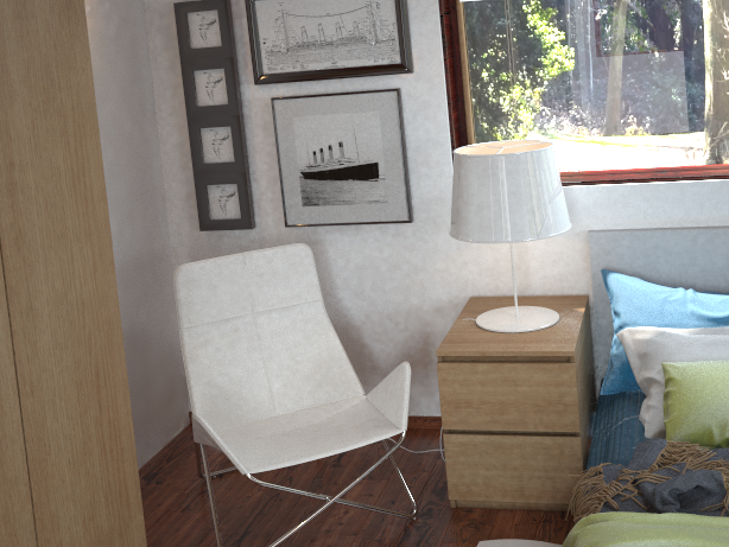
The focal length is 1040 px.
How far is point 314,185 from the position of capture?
393 cm

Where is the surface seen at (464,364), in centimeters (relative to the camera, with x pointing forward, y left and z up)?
(330, -31, -28)

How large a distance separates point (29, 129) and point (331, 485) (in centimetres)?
186

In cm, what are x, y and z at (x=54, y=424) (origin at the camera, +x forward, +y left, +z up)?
(240, 69, -33)

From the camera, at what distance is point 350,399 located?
359 cm

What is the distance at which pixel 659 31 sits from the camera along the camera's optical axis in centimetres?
360

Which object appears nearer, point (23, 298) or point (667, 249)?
point (23, 298)

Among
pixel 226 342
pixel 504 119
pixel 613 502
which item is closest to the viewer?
pixel 613 502

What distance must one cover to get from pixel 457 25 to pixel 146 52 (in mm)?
1224

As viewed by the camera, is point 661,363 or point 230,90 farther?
point 230,90

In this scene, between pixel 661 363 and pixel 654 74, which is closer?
pixel 661 363

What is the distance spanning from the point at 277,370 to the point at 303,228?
0.64 meters

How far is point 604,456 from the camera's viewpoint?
311 cm

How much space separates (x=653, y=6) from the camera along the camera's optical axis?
358 centimetres

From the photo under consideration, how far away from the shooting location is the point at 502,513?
11.1ft

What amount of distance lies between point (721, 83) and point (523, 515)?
63.5 inches

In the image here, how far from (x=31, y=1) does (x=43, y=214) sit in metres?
0.48

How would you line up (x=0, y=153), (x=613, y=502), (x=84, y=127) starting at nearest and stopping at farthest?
(x=0, y=153), (x=84, y=127), (x=613, y=502)

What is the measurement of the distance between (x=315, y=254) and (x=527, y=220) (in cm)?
104

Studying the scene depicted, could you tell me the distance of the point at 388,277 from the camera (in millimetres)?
3976

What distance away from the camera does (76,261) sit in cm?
247

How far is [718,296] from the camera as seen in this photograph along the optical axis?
345 cm

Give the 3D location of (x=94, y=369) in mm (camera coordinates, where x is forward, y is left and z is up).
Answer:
(2556, 647, -224)
